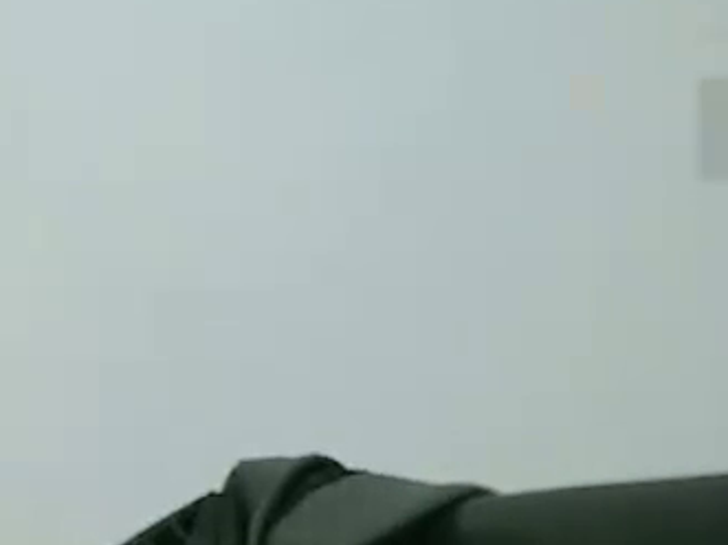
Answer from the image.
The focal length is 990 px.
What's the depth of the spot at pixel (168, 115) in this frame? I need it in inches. ~23.0 in
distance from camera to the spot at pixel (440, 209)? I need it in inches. ~23.6 in
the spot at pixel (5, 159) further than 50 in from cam No
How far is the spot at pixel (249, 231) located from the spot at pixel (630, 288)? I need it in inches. ~9.1 in
